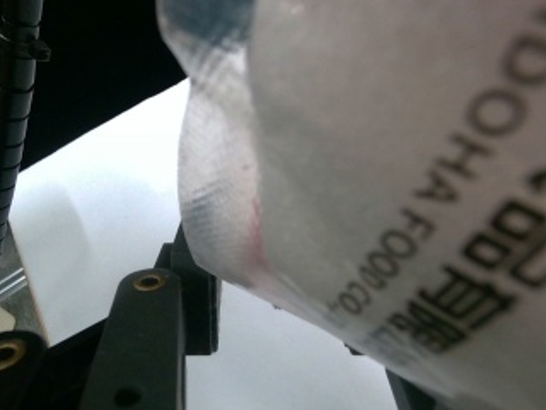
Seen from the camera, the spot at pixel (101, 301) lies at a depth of 25 cm.
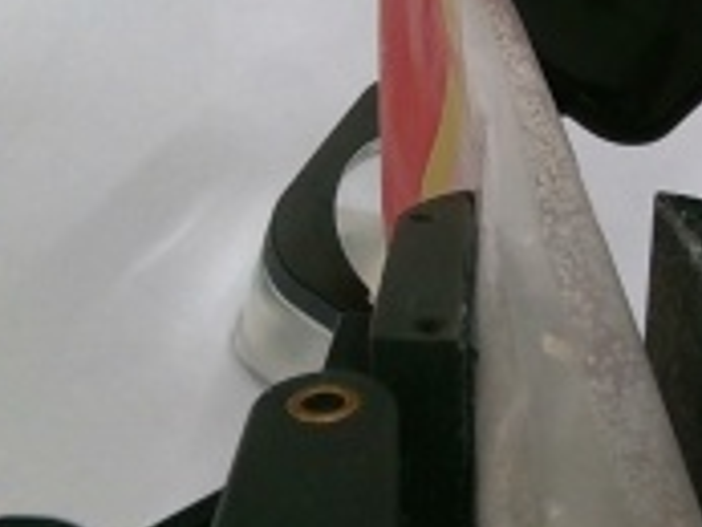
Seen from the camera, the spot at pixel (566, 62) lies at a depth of 23 cm.
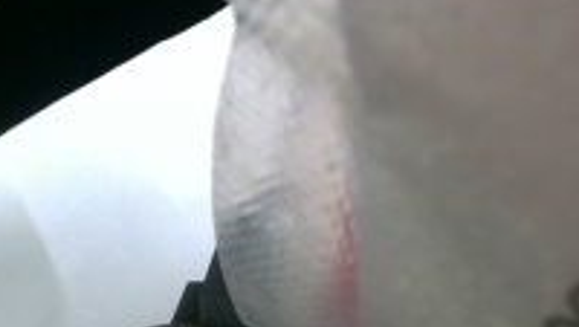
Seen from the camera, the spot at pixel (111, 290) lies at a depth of 29 cm.
